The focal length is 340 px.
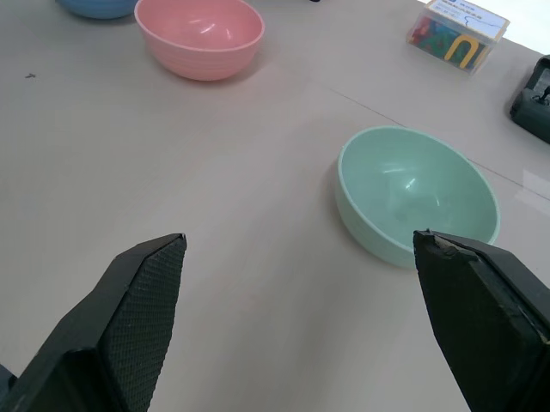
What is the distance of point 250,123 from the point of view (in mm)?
352

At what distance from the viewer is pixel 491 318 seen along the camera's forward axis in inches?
2.54

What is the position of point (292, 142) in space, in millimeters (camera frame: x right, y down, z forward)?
(23, -65, 347)

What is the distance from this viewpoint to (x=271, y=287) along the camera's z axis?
25.2 centimetres

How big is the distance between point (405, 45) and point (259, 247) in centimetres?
44.8

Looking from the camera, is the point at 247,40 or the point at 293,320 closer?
the point at 293,320

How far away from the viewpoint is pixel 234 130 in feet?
1.116

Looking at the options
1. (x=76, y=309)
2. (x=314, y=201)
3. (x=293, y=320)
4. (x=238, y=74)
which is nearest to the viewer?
(x=76, y=309)

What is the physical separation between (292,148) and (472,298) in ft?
0.930

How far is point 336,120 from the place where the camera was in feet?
1.264

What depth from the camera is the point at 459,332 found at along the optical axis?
0.075 m

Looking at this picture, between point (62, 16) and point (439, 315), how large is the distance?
19.32 inches

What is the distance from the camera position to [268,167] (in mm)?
320

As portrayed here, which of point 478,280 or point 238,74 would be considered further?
point 238,74

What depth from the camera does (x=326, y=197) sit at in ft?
1.021

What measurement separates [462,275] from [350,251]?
210 millimetres

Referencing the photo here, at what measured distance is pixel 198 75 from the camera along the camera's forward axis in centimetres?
35.7

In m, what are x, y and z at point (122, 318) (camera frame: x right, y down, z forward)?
(-0.027, 0.021, 0.062)

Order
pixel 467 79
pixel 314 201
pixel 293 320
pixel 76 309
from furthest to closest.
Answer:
pixel 467 79
pixel 314 201
pixel 293 320
pixel 76 309

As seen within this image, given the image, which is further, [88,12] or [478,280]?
[88,12]

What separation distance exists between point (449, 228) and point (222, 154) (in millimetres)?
214

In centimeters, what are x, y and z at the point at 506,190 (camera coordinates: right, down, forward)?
(26.4, -1.8, 37.5)

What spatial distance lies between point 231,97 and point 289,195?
14.0 centimetres
